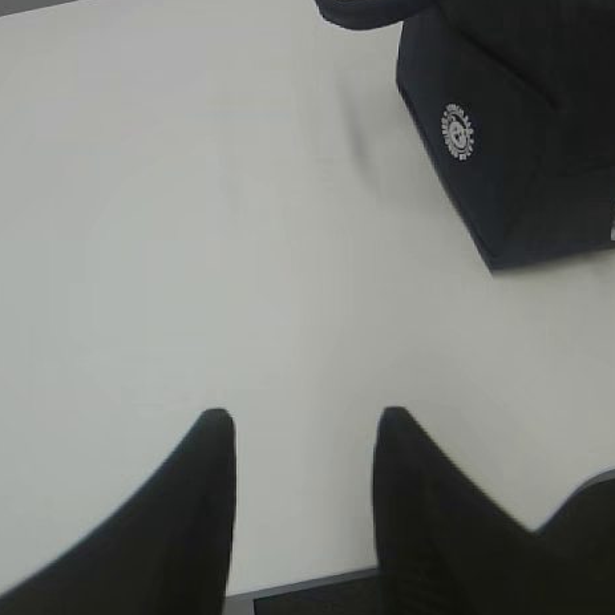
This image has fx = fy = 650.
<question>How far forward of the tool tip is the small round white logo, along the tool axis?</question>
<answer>About 307 millimeters.</answer>
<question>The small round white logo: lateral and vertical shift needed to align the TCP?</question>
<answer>97 millimeters to the right / 19 millimeters up.</answer>
